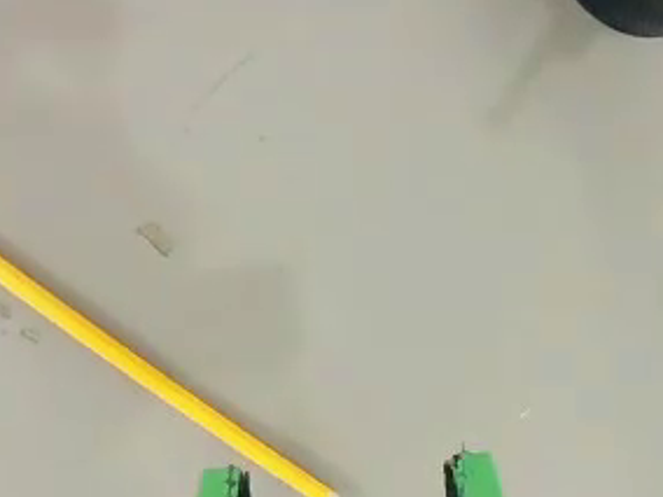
What distance separates the surface at column 346, row 227 from the camera? Round it.
Around 28 cm

The surface at column 260, row 264 is how far from the camera? Round it.
Around 28 cm

How far does the surface at column 517, row 82 lie from the point of view of this shot? Round it.
Around 28 cm

Say the depth of the surface at column 250, row 337. Round it.
Around 29 cm

Camera-to-surface at column 356, row 122 range? Round it.
Around 27 cm

